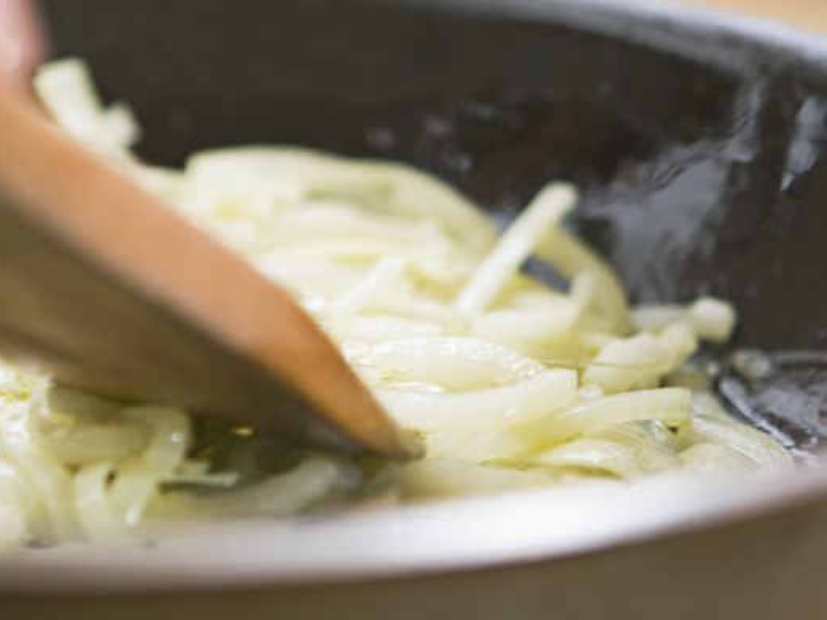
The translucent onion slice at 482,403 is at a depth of 39 centimeters.
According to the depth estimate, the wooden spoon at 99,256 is 32 centimeters from the camera.
